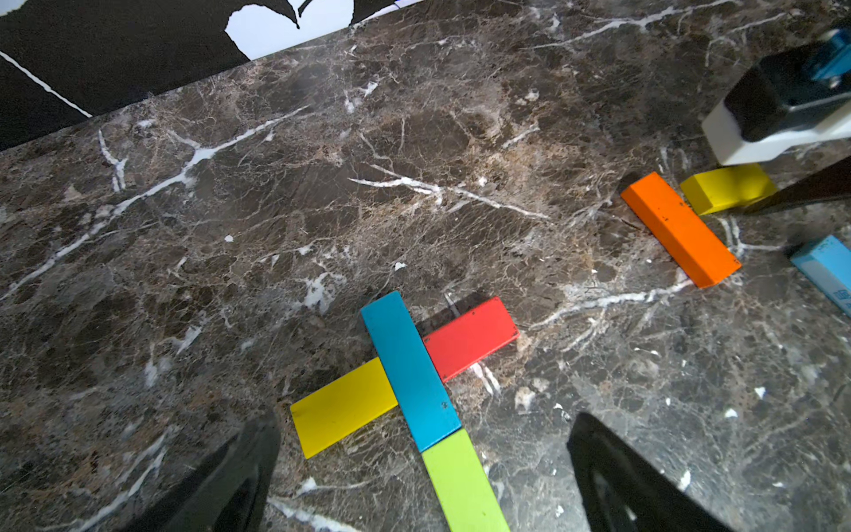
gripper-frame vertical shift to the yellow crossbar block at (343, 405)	7 cm down
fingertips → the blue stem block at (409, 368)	10 cm
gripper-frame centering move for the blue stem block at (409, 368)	1 cm left, 6 cm down
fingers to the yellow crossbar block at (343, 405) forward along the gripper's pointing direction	6 cm
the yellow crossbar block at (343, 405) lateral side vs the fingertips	Left
